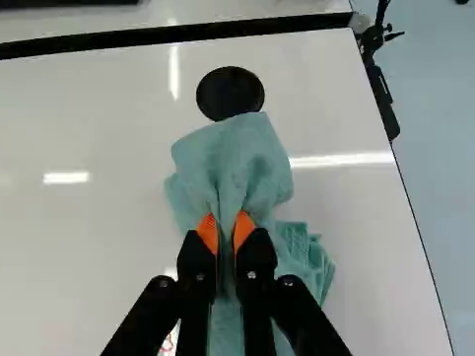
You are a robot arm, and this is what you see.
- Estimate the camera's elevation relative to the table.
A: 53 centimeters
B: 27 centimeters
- B
